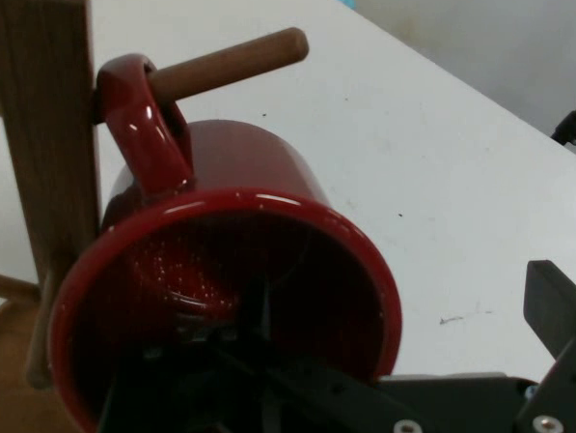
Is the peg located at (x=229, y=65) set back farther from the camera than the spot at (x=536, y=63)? no
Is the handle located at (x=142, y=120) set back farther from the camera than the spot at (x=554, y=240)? no
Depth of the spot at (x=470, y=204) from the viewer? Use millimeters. roughly 542 mm
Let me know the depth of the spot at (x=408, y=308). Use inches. roughly 18.3 in
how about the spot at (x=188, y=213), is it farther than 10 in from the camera no
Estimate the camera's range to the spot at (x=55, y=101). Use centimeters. roughly 15.3 cm
